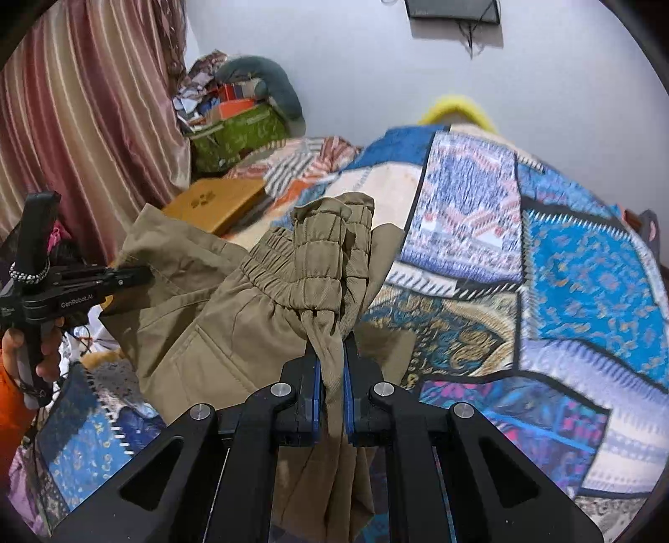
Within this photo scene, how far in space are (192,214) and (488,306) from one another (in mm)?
656

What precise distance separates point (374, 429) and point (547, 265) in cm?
30.2

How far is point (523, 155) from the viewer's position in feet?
1.19

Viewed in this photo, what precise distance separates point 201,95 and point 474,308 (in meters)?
1.75

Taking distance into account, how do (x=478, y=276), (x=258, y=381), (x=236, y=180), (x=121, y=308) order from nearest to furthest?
(x=258, y=381)
(x=121, y=308)
(x=478, y=276)
(x=236, y=180)

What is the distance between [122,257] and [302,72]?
4.693ft

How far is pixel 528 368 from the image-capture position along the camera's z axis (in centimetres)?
12.5

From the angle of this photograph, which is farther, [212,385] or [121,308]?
[121,308]

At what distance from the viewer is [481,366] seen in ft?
0.51

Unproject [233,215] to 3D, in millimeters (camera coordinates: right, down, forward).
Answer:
(-216, -144, 564)

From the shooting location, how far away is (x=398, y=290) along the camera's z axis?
0.969 ft

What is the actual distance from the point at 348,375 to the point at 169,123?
1.74 m

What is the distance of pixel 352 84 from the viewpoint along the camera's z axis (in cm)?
105.1

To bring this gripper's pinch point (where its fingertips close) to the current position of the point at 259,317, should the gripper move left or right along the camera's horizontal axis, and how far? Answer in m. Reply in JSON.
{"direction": "left", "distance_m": 0.041}

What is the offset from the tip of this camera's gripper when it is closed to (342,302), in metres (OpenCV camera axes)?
(0.006, -0.024, -0.005)

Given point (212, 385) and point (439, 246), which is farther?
point (439, 246)

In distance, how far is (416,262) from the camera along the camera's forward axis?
305 mm

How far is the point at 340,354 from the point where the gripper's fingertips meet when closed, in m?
0.02

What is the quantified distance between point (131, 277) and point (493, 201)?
46.2 cm

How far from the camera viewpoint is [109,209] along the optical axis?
39.36 inches

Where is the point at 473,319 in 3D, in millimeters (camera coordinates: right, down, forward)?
(133, 38, 205)

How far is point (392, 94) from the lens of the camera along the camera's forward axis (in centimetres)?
100.6

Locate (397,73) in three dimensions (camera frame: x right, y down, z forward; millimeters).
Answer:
(335, -966, 908)

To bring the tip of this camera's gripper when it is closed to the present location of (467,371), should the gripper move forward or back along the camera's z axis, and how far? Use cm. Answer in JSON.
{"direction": "forward", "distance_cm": 3.0}

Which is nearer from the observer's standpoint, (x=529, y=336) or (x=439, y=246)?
(x=529, y=336)

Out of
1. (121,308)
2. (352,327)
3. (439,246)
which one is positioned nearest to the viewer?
(352,327)

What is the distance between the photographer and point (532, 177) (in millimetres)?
324
